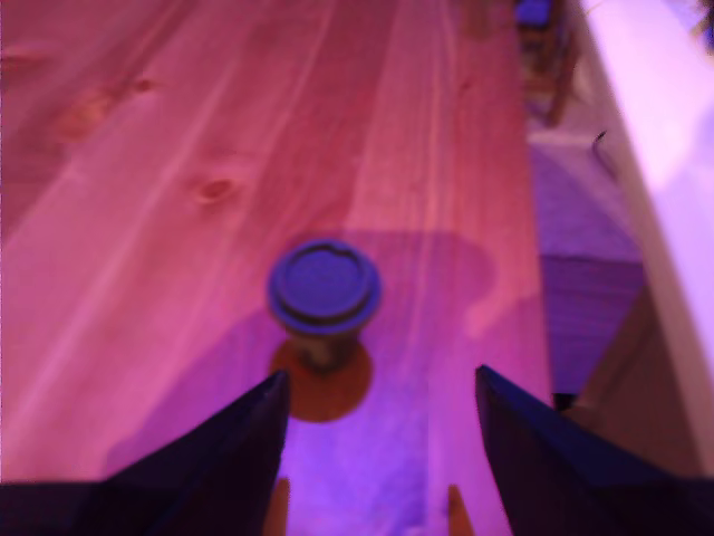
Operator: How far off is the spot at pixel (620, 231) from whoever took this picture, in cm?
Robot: 132.4
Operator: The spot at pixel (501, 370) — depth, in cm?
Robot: 18.6
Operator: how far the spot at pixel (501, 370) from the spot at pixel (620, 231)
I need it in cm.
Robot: 130.9
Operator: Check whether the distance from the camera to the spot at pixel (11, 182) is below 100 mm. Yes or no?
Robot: No
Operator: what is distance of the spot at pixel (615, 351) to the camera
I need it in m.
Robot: 0.509
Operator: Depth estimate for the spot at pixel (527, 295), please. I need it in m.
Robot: 0.209
